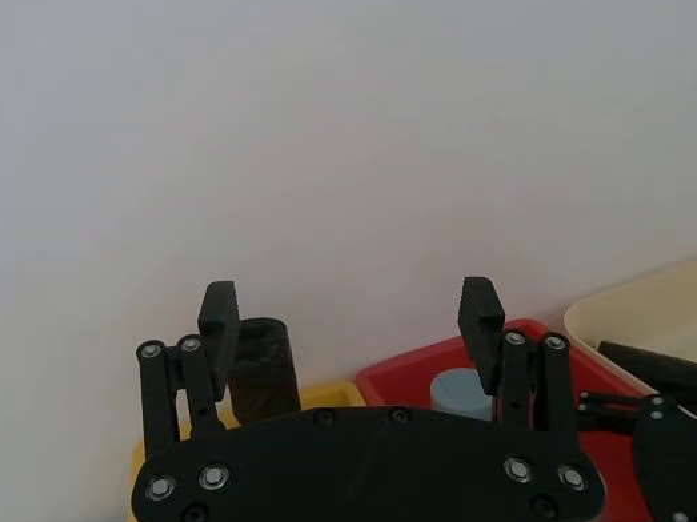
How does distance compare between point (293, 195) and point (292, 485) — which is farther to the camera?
point (293, 195)

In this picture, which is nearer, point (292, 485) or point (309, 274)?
point (292, 485)

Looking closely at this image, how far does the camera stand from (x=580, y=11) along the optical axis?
385 mm

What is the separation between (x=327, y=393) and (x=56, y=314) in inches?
8.48

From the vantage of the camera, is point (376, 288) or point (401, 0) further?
point (376, 288)

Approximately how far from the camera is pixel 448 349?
1.562 feet

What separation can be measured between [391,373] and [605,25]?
32.9cm

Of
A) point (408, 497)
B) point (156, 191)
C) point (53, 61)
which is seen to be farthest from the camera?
point (156, 191)

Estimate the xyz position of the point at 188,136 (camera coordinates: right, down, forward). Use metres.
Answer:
(-0.109, -0.085, 0.350)

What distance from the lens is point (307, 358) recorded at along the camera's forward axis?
1.473ft

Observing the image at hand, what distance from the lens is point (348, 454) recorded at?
0.11 metres

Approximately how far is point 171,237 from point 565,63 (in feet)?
1.08

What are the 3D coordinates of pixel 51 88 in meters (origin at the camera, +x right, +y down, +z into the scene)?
(-0.181, -0.105, 0.308)

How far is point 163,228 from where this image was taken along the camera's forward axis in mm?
372

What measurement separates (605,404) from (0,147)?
15.89 inches

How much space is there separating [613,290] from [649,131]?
161 mm

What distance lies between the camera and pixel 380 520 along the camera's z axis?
0.10 m

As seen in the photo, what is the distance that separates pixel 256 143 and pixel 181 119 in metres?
0.05

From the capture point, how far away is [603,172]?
474mm

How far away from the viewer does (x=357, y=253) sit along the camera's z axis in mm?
438

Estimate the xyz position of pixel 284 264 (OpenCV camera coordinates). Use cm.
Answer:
(-5.1, 0.2, 41.7)

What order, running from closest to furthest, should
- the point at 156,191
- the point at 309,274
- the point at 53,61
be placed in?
the point at 53,61 < the point at 156,191 < the point at 309,274

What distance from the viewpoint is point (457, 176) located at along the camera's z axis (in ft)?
1.41
